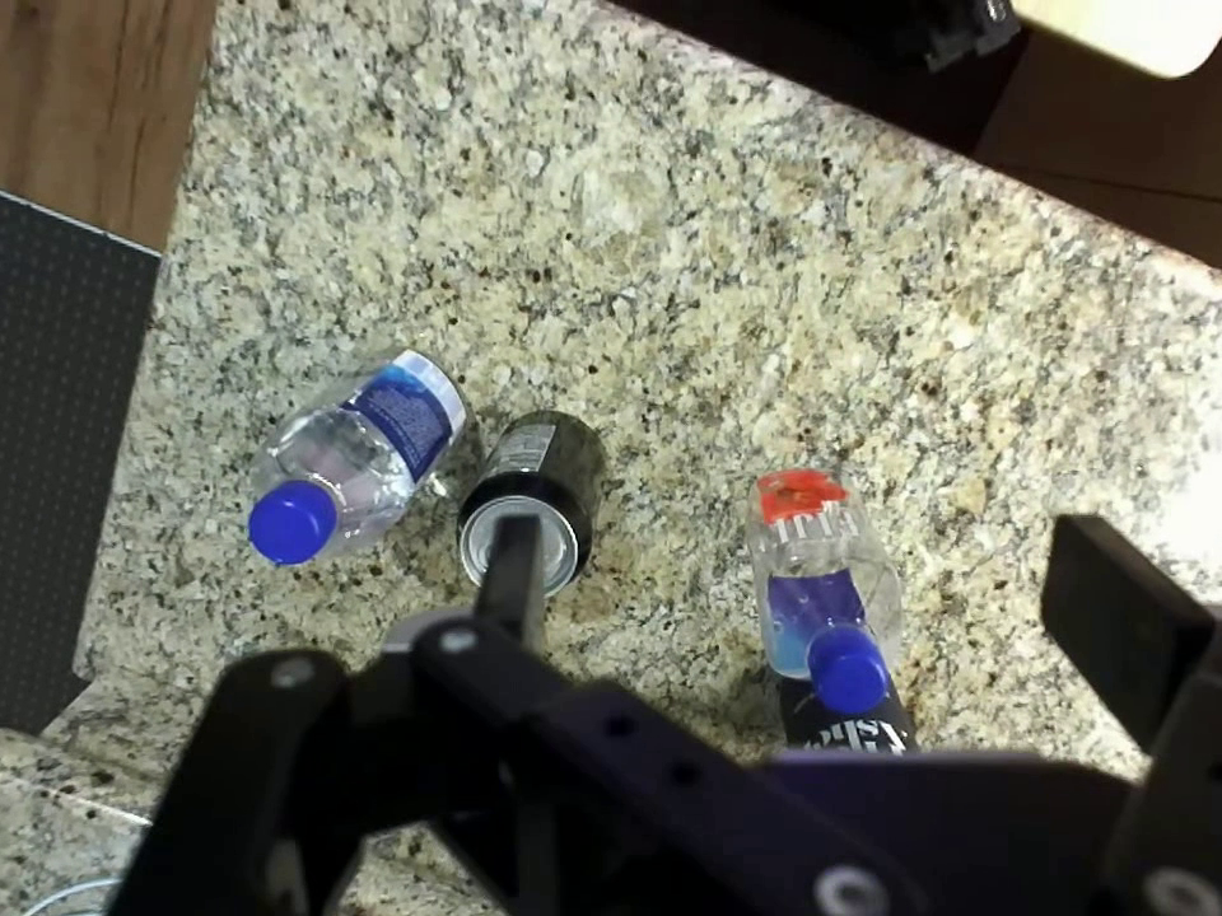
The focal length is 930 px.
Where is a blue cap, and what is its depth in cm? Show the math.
Position in the image: (290, 519)
Edge pixels: (260, 553), (323, 490)
Apparent size = sqrt((323 - 260)^2 + (553 - 490)^2) = 89 px
Actual size ≈ 3.4 cm
Depth = focal length * actual size / apparent size = 930 * 3.4 / 89 = 35.5 cm
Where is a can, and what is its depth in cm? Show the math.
Position in the image: (545, 466)
Edge pixels: (472, 489), (596, 511)
Apparent size = sqrt((596 - 472)^2 + (511 - 489)^2) = 126 px
Actual size ≈ 6.0 cm
Depth = focal length * actual size / apparent size = 930 * 6.0 / 126 = 44.3 cm
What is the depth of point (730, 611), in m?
0.569
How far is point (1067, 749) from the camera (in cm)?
59.0
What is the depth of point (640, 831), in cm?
8.0
